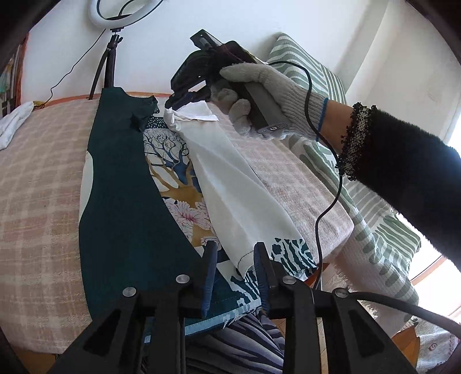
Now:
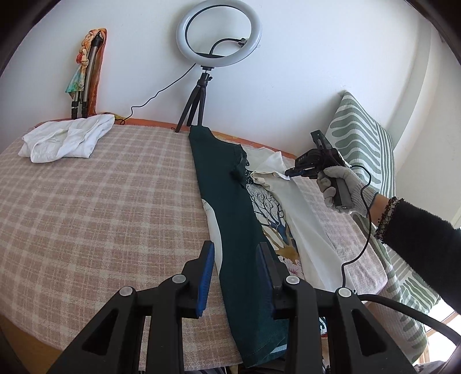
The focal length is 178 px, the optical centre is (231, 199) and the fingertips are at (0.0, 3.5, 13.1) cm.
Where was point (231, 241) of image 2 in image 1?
[103, 184]
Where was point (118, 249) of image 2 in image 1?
[8, 220]
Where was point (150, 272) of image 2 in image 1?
[25, 236]
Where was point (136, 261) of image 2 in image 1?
[17, 228]
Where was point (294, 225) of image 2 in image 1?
[199, 161]
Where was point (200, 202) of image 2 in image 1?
[84, 155]
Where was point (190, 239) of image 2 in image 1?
[63, 194]
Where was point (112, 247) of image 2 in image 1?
[5, 220]
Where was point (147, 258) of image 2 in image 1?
[25, 223]
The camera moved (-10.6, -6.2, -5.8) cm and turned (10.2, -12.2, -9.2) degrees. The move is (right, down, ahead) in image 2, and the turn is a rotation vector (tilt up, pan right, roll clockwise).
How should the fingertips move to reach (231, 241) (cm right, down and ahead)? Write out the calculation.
In image 1: (103, 184)
Lens distortion: too large to triangulate
Estimated depth ≈ 25.0 cm
Right of the camera = (x - centre x) * depth / focal length = (231 - 231) * 25.0 / 178 = 0.0 cm
Down from the camera = (y - centre y) * depth / focal length = (241 - 199) * 25.0 / 178 = 5.9 cm
From the fingertips = (right, down, depth) - fingertips = (0.0, 5.9, 25.0) - (0.0, 3.5, 13.1) = (0.0, 2.4, 11.9) cm
If I closed now, would that point be between the fingertips? no
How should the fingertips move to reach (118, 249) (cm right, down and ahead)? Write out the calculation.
In image 1: (8, 220)
Lens distortion: too large to triangulate
Estimated depth ≈ 18.3 cm
Right of the camera ≈ -14.1 cm
Down from the camera ≈ 6.3 cm
From the fingertips = (right, down, depth) - fingertips = (-14.1, 6.3, 18.3) - (0.0, 3.5, 13.1) = (-14.1, 2.8, 5.2) cm
If I closed now, would that point be between the fingertips? no
